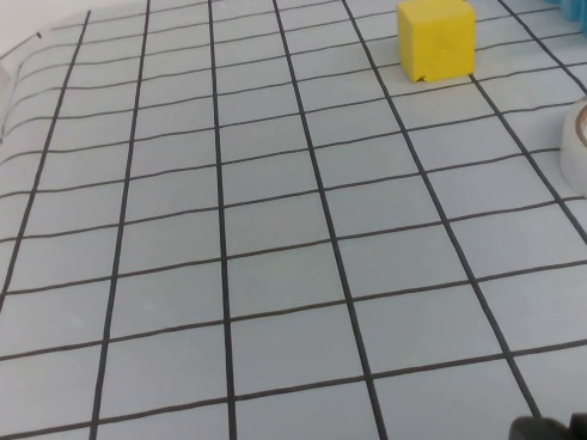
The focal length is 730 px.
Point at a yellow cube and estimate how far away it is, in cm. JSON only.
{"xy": [436, 35], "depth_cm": 41.3}
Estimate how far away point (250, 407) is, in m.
0.26
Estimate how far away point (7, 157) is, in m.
0.43
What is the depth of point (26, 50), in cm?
57.9
